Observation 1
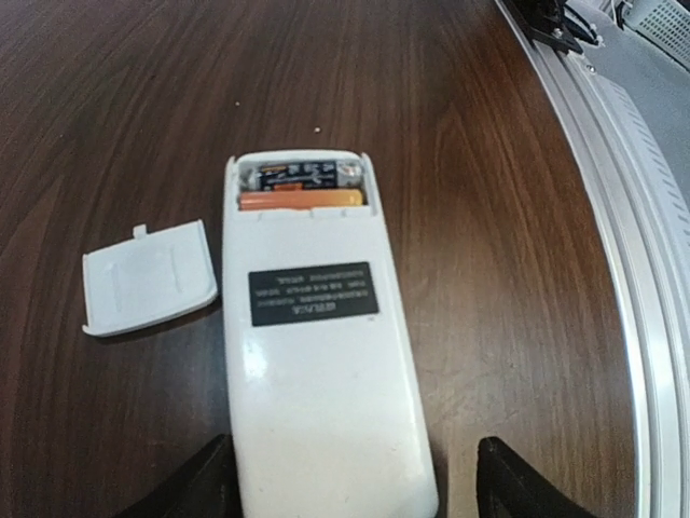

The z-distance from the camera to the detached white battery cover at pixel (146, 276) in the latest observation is 0.112 meters.
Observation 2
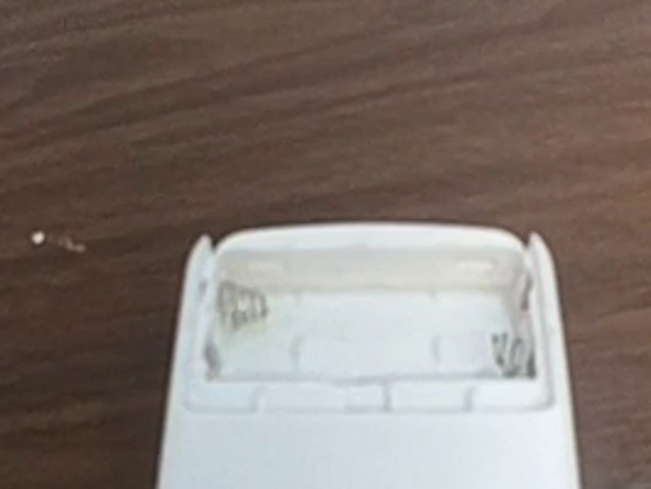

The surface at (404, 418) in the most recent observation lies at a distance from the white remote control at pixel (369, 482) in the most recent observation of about 0.010 meters.
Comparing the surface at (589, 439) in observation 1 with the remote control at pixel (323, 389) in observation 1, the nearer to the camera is the remote control at pixel (323, 389) in observation 1.
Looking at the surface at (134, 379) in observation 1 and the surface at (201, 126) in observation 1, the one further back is the surface at (201, 126) in observation 1.
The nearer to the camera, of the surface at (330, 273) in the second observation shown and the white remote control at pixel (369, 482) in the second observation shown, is the white remote control at pixel (369, 482) in the second observation shown.
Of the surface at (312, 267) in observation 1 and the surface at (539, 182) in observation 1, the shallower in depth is the surface at (312, 267) in observation 1.
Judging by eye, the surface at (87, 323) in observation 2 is 0.143 meters from the camera.
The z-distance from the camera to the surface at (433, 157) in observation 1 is 0.163 meters.
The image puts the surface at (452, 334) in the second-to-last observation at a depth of 0.127 meters.
